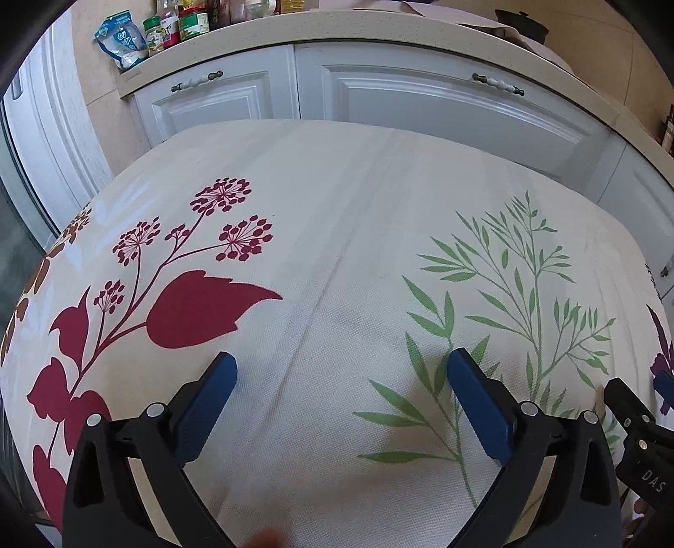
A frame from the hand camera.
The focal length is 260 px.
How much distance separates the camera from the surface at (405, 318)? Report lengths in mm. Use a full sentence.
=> The distance between the lens and the surface at (405, 318) is 123 mm.
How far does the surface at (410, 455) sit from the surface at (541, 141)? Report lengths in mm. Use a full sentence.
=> The direct distance between the surface at (541, 141) and the surface at (410, 455) works out to 668 mm.
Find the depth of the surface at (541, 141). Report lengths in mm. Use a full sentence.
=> The distance between the camera and the surface at (541, 141) comes out to 394 mm.
